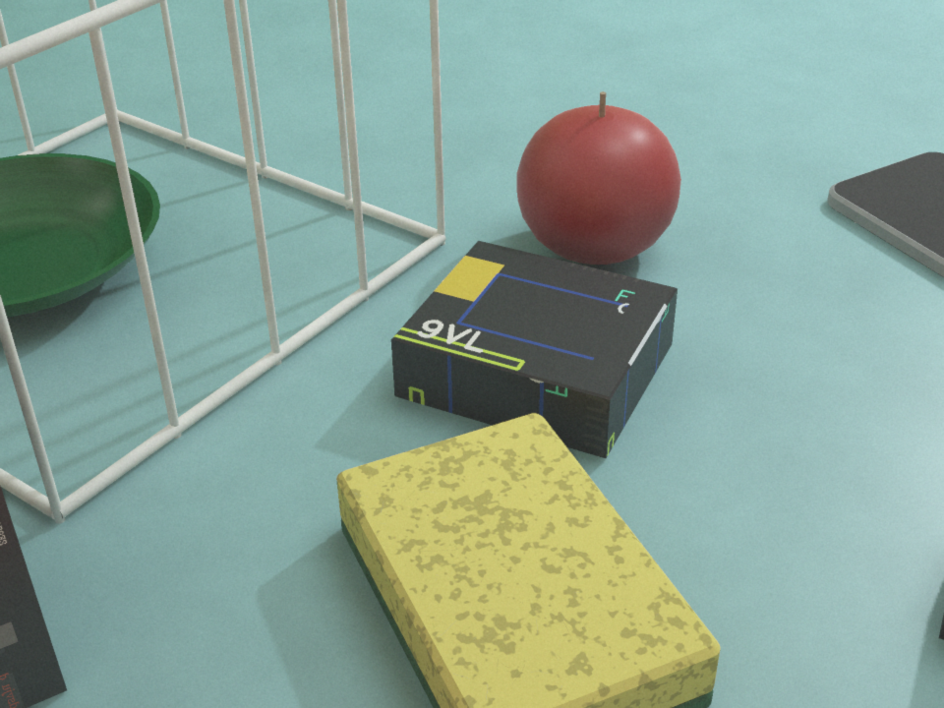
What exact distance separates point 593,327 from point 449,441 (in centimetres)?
7.8

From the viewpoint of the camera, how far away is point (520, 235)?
0.554 meters

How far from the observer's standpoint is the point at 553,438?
1.330 ft

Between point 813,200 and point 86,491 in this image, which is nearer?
point 86,491

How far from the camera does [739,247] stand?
54.4 centimetres

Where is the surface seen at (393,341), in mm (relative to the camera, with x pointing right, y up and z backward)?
(-28, 4, -447)

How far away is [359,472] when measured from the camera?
15.49 inches

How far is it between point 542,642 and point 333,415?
14.8cm

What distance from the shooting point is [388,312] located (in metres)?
0.508

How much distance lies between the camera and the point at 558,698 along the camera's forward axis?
1.061ft

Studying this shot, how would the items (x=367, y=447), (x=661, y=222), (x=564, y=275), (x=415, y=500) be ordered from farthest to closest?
(x=661, y=222)
(x=564, y=275)
(x=367, y=447)
(x=415, y=500)

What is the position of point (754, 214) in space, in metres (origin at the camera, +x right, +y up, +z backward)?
(0.128, 0.063, -0.565)

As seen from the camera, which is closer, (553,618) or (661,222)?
(553,618)

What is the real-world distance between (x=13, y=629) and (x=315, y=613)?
0.088 metres

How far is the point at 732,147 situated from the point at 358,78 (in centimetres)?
21.0

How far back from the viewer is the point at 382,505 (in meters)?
0.381

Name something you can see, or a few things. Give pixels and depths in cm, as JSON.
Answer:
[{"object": "box", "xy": [536, 344], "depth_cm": 44.2}]

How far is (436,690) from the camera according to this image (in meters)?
0.342
